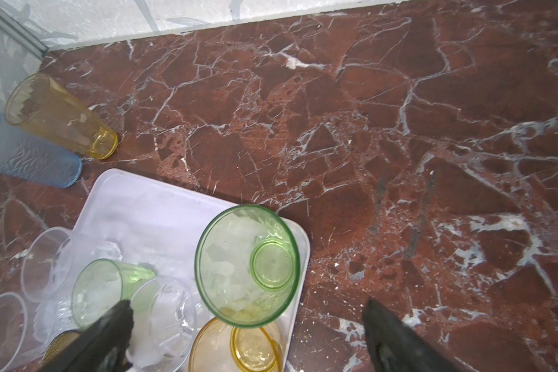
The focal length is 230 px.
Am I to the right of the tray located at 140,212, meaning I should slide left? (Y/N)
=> Y.
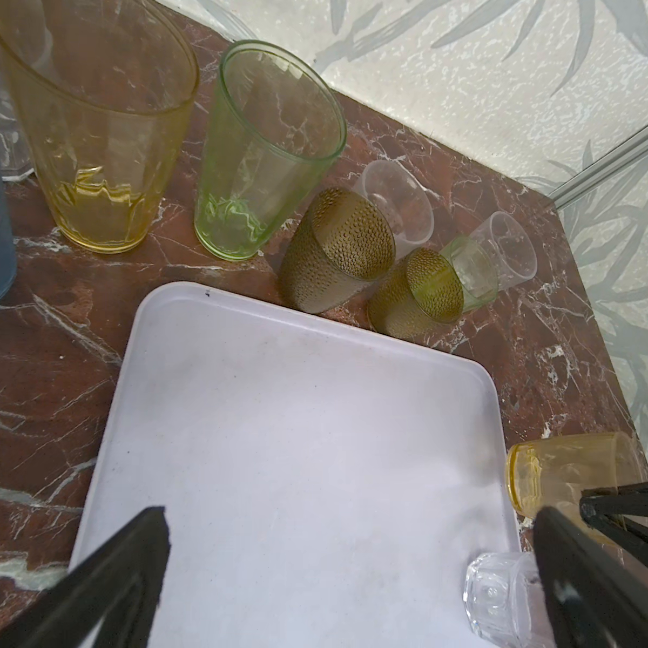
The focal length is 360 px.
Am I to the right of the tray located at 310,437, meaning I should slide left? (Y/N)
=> Y.
